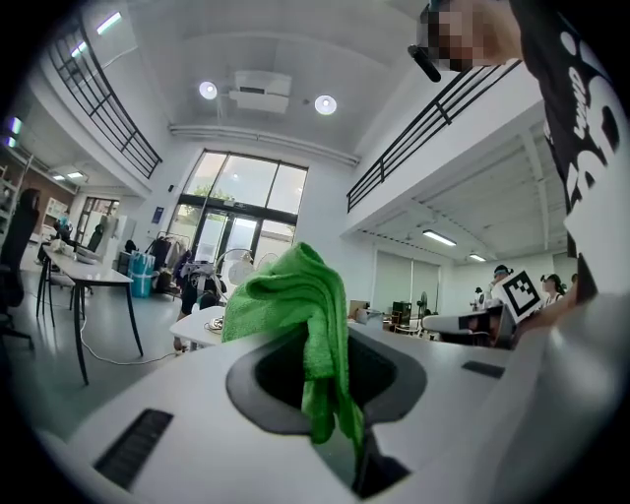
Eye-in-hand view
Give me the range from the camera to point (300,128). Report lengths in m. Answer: 3.74 m
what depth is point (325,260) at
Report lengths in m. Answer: 3.85 m
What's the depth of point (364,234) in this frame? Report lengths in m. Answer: 4.26 m
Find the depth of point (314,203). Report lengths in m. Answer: 4.10 m
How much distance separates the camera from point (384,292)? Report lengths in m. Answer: 4.23 m
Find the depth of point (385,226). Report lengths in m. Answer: 3.64 m
